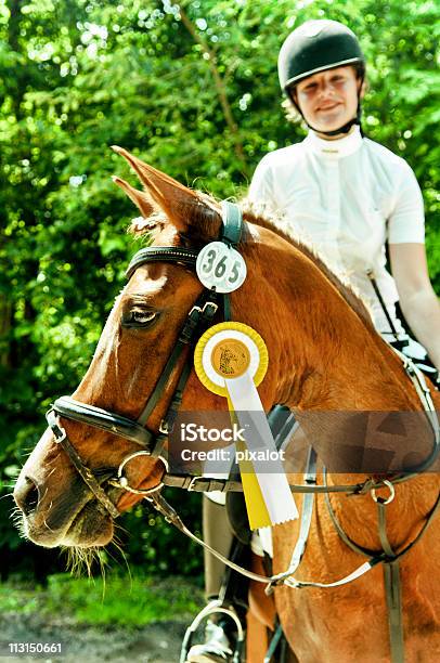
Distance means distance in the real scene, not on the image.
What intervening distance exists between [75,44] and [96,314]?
257 centimetres

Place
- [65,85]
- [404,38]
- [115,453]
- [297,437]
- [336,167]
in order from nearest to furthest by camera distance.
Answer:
[115,453] < [297,437] < [336,167] < [404,38] < [65,85]

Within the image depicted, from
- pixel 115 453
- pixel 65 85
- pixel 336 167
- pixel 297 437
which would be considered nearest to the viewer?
pixel 115 453

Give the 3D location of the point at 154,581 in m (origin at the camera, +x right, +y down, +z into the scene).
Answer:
(-0.61, 2.31, 7.32)

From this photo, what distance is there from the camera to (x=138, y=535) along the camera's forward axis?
7371mm

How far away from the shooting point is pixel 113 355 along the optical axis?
2.07 m

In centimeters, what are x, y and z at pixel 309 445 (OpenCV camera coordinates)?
(30, 38, 261)

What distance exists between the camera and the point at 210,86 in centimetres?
646

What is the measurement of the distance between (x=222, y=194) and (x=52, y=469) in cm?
433

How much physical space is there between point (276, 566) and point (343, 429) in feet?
2.45

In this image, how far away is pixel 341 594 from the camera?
7.84ft

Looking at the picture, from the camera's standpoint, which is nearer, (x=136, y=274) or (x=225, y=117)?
(x=136, y=274)

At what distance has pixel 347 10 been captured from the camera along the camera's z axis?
17.0 feet

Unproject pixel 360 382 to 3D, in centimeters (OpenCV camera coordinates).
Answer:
(40, 15, 227)

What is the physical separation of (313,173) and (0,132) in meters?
5.02

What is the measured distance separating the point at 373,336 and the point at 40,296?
4.87 m

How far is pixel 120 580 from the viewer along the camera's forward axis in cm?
720

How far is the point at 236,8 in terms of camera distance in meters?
5.67

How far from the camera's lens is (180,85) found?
657 cm

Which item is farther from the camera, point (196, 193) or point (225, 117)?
point (225, 117)

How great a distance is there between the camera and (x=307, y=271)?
7.41 ft

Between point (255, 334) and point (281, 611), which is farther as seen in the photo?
point (281, 611)

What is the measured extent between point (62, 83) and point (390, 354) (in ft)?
19.6
